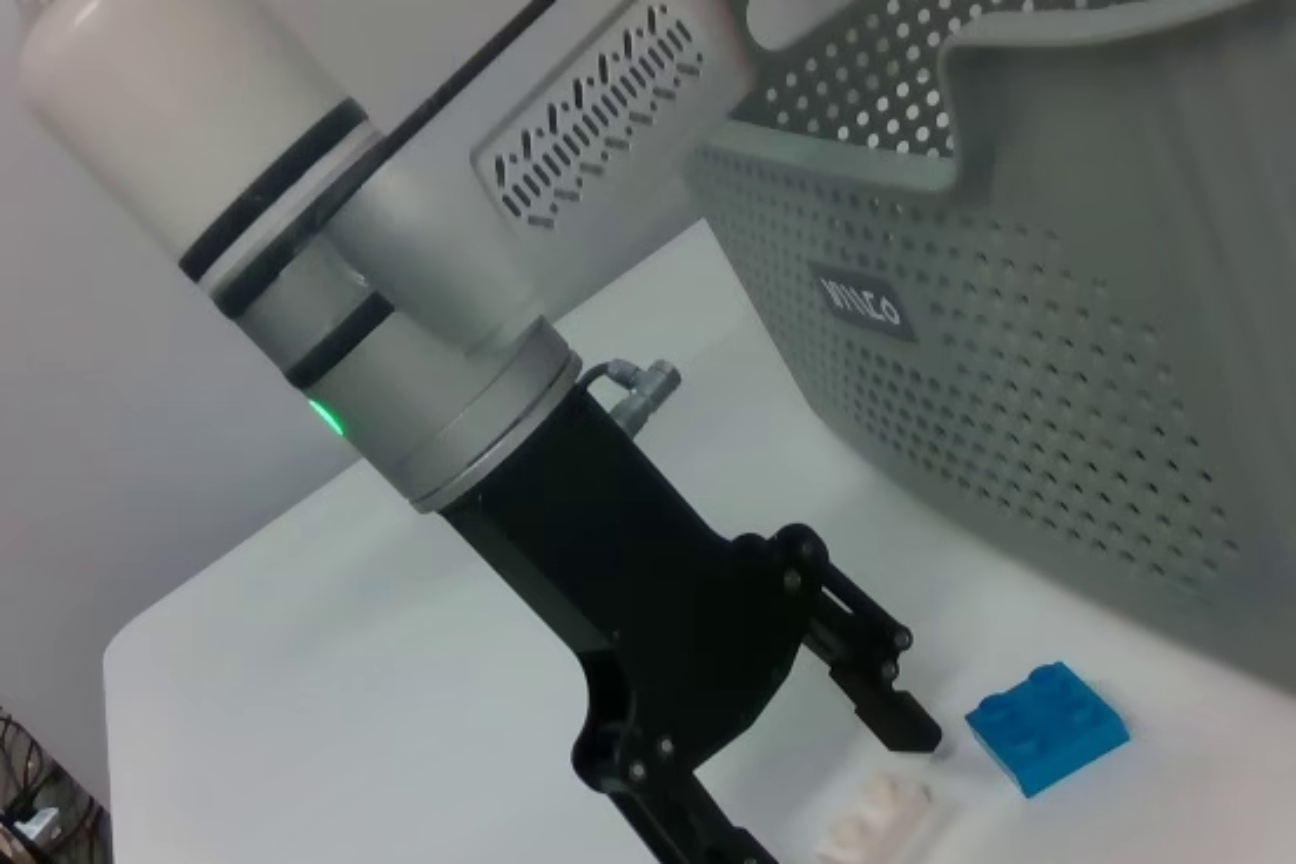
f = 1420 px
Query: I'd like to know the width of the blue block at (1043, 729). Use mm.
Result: 32 mm
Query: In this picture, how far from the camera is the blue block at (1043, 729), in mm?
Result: 383 mm
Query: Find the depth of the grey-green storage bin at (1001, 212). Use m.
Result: 0.305 m
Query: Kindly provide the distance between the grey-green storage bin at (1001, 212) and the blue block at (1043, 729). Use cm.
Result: 14.7 cm
